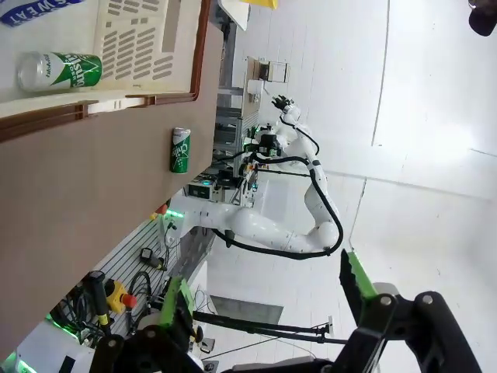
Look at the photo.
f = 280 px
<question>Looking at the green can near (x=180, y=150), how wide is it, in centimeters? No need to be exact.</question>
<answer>6 centimeters.</answer>
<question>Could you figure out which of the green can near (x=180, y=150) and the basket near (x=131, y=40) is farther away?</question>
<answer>The green can.</answer>
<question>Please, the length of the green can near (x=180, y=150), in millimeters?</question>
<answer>132 millimeters.</answer>
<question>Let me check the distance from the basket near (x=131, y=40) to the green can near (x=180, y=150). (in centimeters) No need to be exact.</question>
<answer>44 centimeters.</answer>
